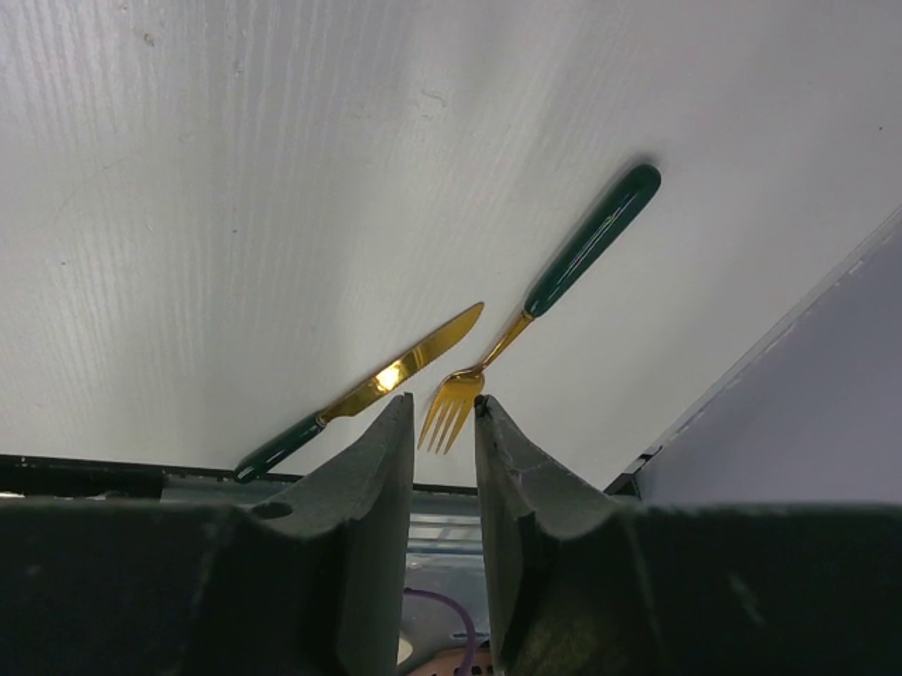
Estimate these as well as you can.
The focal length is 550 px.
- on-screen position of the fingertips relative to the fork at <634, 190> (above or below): Below.
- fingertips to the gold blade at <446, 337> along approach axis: 9 centimetres.
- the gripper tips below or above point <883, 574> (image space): Above.
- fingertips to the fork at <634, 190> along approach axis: 9 centimetres.
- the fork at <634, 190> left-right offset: Right by 7 centimetres.
